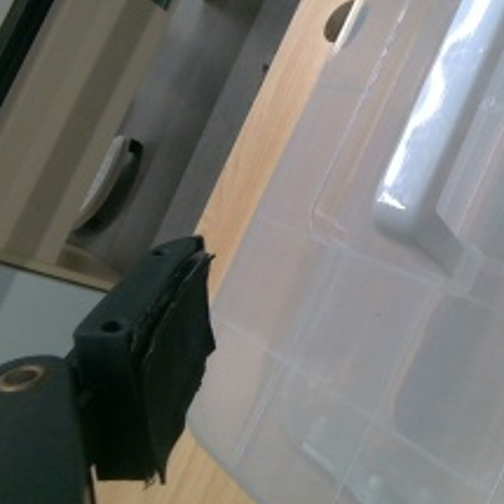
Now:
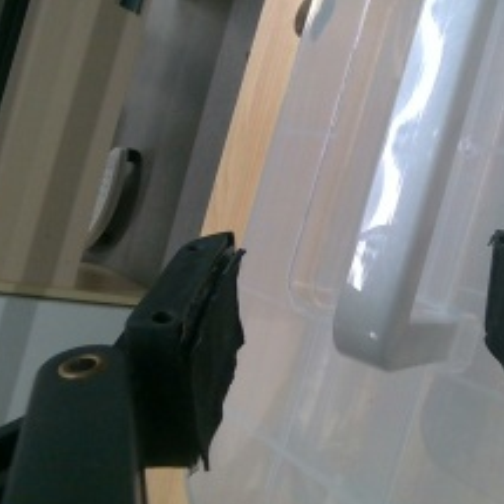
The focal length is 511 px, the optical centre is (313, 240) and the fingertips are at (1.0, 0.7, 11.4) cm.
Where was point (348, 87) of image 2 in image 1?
[384, 55]
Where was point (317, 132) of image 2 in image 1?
[354, 90]
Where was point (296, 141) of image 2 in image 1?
[333, 97]
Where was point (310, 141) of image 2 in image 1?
[347, 98]
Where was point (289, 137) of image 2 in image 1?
[327, 93]
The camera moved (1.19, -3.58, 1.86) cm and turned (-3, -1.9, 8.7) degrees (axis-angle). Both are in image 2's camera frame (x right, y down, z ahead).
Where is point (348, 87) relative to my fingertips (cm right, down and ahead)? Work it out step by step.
Match in image 1: (384, 55)
Lens distortion: small
Without the rotation = (384, 55) rotated by (3, 1.9, -8.7) degrees = (371, 13)
Parallax in y = 13 − 87 = -74 px
Pixels from centre = 13 − 240 = -227 px
Depth = (focal length × move down − pixels from centre × move ahead) ÷ parallax = (511 × (-3.58) − (-227) × 1.86) ÷ (-74) = (-1829.38 − (-422.22)) ÷ (-74) = -1407.16 ÷ (-74) = 19.0 cm
Right of the camera = (x − centre x) × depth ÷ focal length = (348 − 313) × 19.0 ÷ 511 = 1.3 cm
Down from the camera = (y − centre y) × depth ÷ focal length = (87 − 240) × 19.0 ÷ 511 = -5.7 cm
From the fingertips = (right, down, depth) − fingertips = (1.3, -5.7, 19.0) − (1.0, 0.7, 11.4) = (0.3, -6.4, 7.6) cm
Between the fingers? no
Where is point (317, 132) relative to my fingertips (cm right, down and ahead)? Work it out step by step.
Match in image 1: (354, 90)
Lens distortion: small
Without the rotation = (354, 90) rotated by (3, 1.9, -8.7) degrees = (346, 54)
Parallax in y = 54 − 132 = -78 px
Pixels from centre = 54 − 240 = -186 px
Depth = (focal length × move down − pixels from centre × move ahead) ÷ parallax = (511 × (-3.58) − (-186) × 1.86) ÷ (-78) = (-1829.38 − (-345.96)) ÷ (-78) = -1483.42 ÷ (-78) = 19.0 cm
Right of the camera = (x − centre x) × depth ÷ focal length = (317 − 313) × 19.0 ÷ 511 = 0.1 cm
Down from the camera = (y − centre y) × depth ÷ focal length = (132 − 240) × 19.0 ÷ 511 = -4.0 cm
From the fingertips = (right, down, depth) − fingertips = (0.1, -4.0, 19.0) − (1.0, 0.7, 11.4) = (-0.9, -4.7, 7.6) cm
Between the fingers? no
